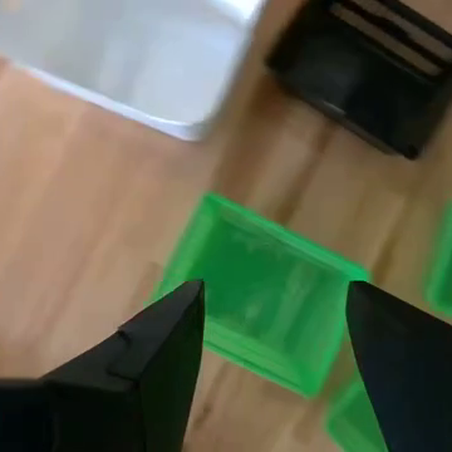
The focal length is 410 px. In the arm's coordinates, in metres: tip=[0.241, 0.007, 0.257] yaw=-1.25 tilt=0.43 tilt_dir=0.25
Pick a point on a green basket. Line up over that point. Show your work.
Green basket: pixel (275, 278)
Where the gripper would land: (249, 273)
Gap right in the picture: about 0.025 m
Gap up in the picture: about -0.004 m
Picture right, in the arm's axes = (cos(yaw), sin(yaw)) = (cos(-1.25), sin(-1.25)) = (0.315, -0.949)
Picture up, in the arm's axes = (-sin(yaw), cos(yaw)) = (0.949, 0.315)
Move = gap right * picture right + gap up * picture up = 0.025 * (0.315, -0.949) + (-0.004) * (0.949, 0.315) = (0.004, -0.025) m
Target = tip + move = (0.241, 0.007) + (0.004, -0.025) = (0.245, -0.018) m
Length of the move = sqrt(0.004^2 + (-0.025)^2) = 0.025 m
Lined up before the move (within 0.02 m)? 0.025 >= 0.02, so no
